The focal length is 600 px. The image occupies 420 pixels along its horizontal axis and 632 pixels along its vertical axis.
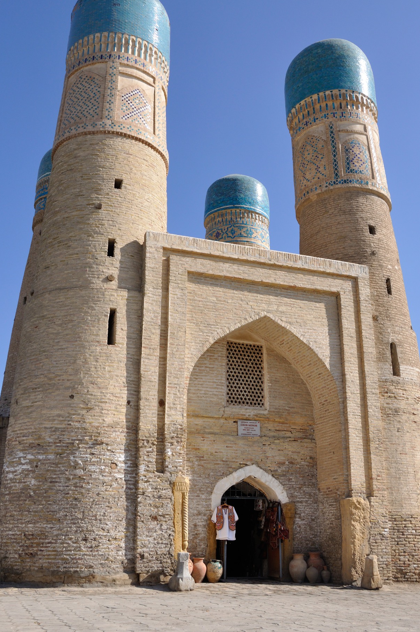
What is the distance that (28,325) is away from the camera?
10.6m

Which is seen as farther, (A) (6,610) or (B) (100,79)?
(B) (100,79)

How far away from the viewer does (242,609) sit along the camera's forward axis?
6.95m

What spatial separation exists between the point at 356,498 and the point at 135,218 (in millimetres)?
6600

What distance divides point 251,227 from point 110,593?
13.6 meters

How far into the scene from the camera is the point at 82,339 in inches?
393

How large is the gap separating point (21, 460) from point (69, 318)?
7.93ft

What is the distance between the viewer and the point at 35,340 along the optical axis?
10276 mm

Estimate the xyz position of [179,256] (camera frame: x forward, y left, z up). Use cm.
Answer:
(1109, 56, 110)

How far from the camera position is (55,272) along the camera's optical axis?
1069 cm

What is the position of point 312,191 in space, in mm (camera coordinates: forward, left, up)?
(14410, -2476, 3023)

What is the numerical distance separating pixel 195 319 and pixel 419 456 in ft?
17.2

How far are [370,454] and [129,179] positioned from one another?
276 inches

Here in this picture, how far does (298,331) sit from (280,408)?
1.67 m

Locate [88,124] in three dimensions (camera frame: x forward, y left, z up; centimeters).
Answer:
(1192, 244, 384)

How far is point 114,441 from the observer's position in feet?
31.4

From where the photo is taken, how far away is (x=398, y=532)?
11090mm

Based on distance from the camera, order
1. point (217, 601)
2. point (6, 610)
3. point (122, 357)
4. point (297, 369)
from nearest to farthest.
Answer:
1. point (6, 610)
2. point (217, 601)
3. point (122, 357)
4. point (297, 369)

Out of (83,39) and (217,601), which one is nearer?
(217,601)

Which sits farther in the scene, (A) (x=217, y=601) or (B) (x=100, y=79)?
(B) (x=100, y=79)

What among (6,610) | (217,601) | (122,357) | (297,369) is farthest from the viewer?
(297,369)

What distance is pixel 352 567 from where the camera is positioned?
10.3 m

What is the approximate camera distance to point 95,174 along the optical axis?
11471 millimetres
